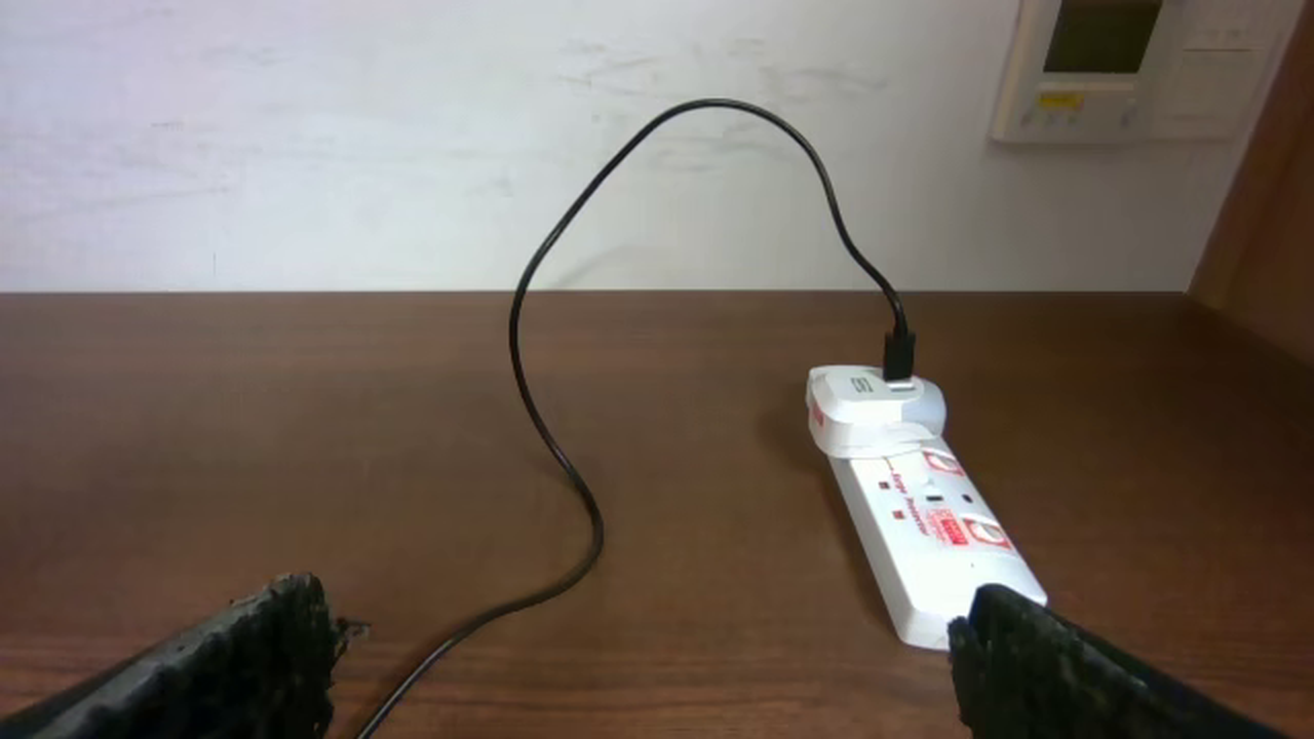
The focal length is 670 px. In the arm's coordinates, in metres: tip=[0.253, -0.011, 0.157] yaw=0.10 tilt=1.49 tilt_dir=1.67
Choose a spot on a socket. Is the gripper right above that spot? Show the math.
Socket: at (924, 514)
Where the gripper would land: below the image
Gap right in the image ≈ 0.131 m
Gap up in the image ≈ 0.179 m
Image right, in the arm's axes = (cos(yaw), sin(yaw)) = (cos(0.10), sin(0.10)) = (0.995, 0.100)
Image up, in the arm's axes = (-sin(yaw), cos(yaw)) = (-0.100, 0.995)
Move = gap right × image right + gap up × image up = 0.131 × (0.995, 0.100) + 0.179 × (-0.100, 0.995) = (0.112, 0.191) m
Goal = tip + move = (0.253, -0.011) + (0.112, 0.191) = (0.365, 0.180) m
Distance to move = √(0.112² + 0.191²) = 0.221 m
Lined up (within 0.02 m)? 0.221 ≥ 0.02, so no
